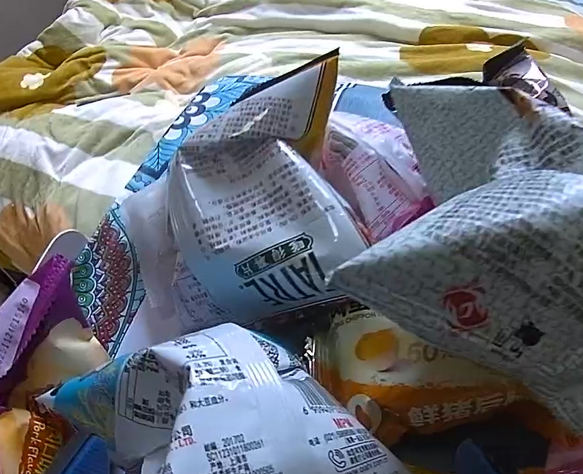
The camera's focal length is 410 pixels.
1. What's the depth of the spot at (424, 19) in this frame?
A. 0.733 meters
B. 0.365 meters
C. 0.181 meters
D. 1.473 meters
A
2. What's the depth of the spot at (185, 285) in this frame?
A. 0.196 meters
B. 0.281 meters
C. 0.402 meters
A
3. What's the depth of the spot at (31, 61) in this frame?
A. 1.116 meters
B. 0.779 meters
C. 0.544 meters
B
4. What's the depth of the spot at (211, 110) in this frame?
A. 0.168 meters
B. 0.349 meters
B
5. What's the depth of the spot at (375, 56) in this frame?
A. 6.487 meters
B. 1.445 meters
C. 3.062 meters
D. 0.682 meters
D
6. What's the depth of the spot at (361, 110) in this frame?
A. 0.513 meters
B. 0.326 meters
B
